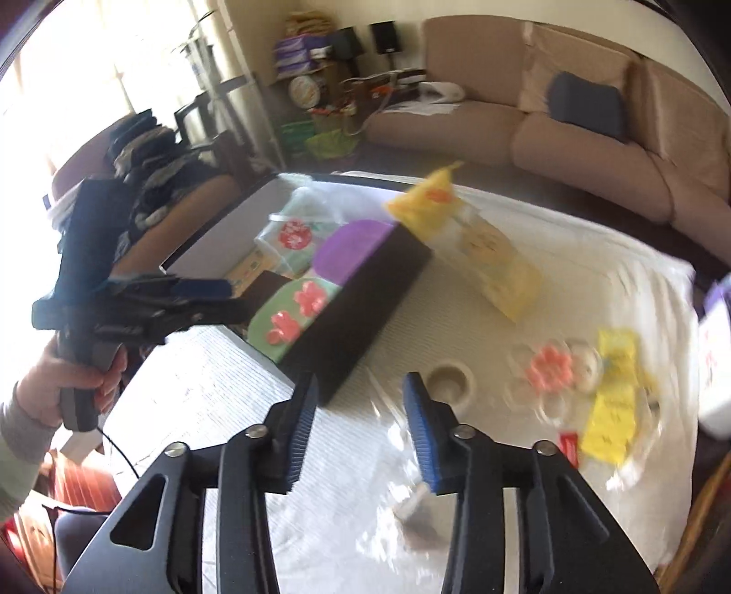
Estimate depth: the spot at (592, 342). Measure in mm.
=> ~258 mm
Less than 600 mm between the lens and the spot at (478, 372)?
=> yes
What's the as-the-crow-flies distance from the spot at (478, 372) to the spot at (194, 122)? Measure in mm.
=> ~1575 mm
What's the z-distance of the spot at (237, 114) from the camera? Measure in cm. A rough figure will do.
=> ~125 cm
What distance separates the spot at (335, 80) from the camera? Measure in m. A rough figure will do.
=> ~1.32 m
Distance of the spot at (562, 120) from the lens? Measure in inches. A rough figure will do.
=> ~28 in
